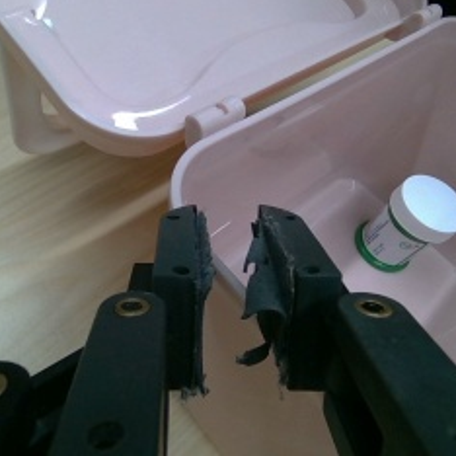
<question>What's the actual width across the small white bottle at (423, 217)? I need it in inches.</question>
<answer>1.2 inches</answer>
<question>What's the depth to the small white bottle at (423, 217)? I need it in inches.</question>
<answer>9.1 inches</answer>
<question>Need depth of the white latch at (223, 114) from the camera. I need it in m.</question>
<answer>0.119 metres</answer>
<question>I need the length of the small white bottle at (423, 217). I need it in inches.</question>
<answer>2.5 inches</answer>
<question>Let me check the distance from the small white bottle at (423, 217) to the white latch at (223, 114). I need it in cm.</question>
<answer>16.6 centimetres</answer>
